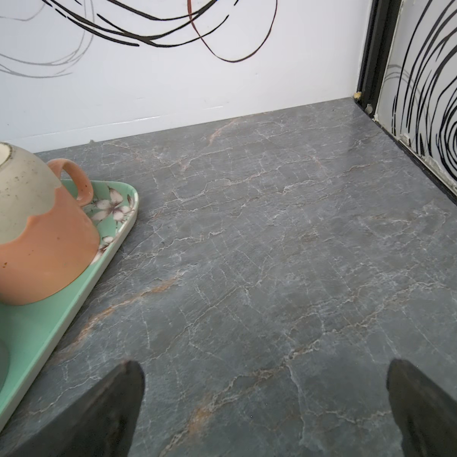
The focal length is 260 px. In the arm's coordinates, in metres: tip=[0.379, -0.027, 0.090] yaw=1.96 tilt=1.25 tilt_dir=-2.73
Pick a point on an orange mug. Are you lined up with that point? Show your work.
Orange mug: pixel (6, 221)
Spot straight below the gripper: (274, 421)
Offset right in the picture ~ -0.181 m
Offset up in the picture ~ 0.094 m
Picture right, in the arm's axes = (cos(yaw), sin(yaw)) = (cos(1.96), sin(1.96)) = (-0.379, 0.925)
Picture up, in the arm's axes = (-sin(yaw), cos(yaw)) = (-0.925, -0.379)
Move = offset right * picture right + offset up * picture up = -0.181 * (-0.379, 0.925) + 0.094 * (-0.925, -0.379) = (-0.018, -0.203) m
New position = tip + move = (0.379, -0.027) + (-0.018, -0.203) = (0.361, -0.230) m
Distance to move = sqrt((-0.018)**2 + (-0.203)**2) = 0.204 m
Lined up (within 0.02 m)? 0.204 >= 0.02, so no
